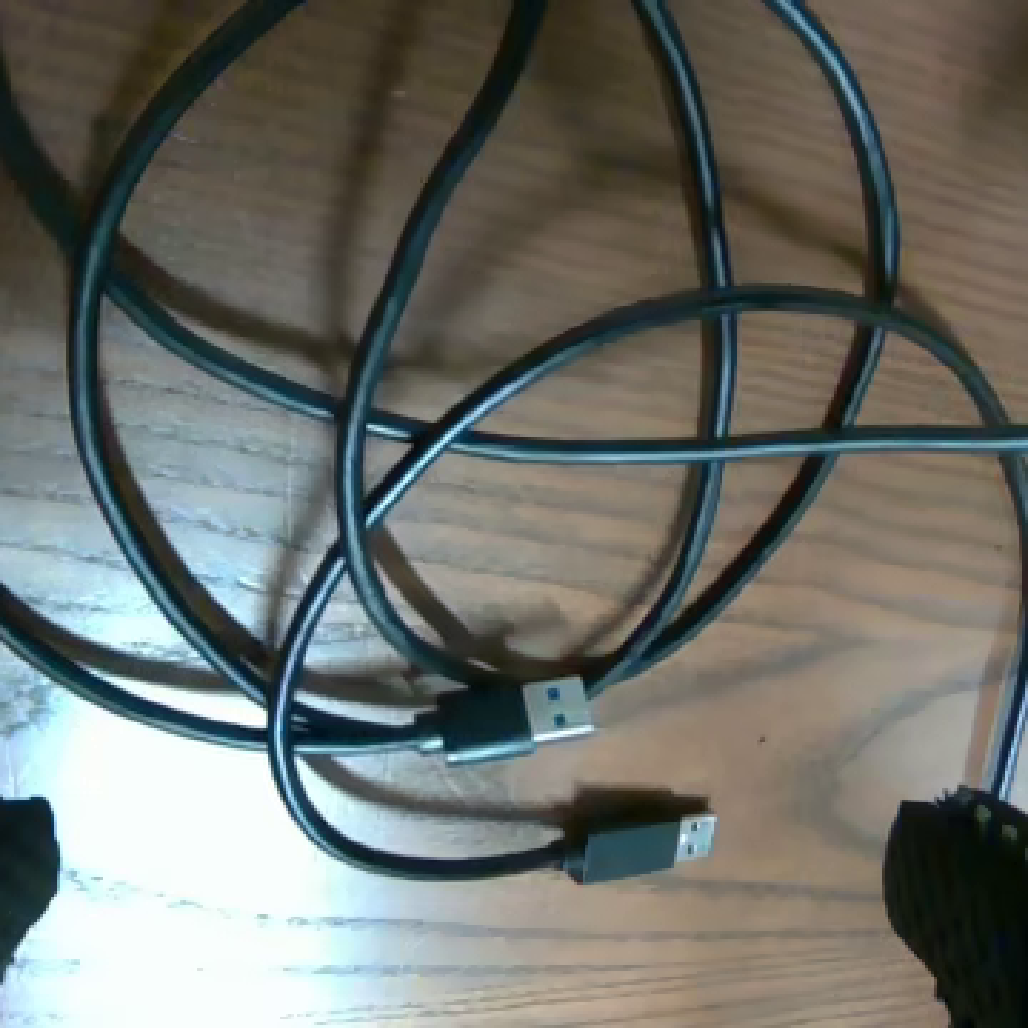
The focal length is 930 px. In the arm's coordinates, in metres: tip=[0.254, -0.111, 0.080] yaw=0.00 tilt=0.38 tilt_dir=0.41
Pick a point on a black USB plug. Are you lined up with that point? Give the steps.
Black USB plug: pixel (489, 723)
Where the gripper would land: (311, 564)
Offset right in the image ≈ 0.033 m
Offset up in the image ≈ -0.034 m
Image right, in the arm's axes = (cos(yaw), sin(yaw)) = (cos(0.00), sin(0.00)) = (1.000, 0.000)
Image up, in the arm's axes = (-sin(yaw), cos(yaw)) = (0.000, 1.000)
Move = offset right · image right + offset up · image up = 0.033 · (1.000, 0.000) + (-0.034) · (0.000, 1.000) = (0.033, -0.034) m
Target = tip + move = (0.254, -0.111) + (0.033, -0.034) = (0.287, -0.145) m
Distance to move = √(0.033² + (-0.034)²) = 0.047 m
Lined up (within 0.02 m)? 0.047 ≥ 0.02, so no
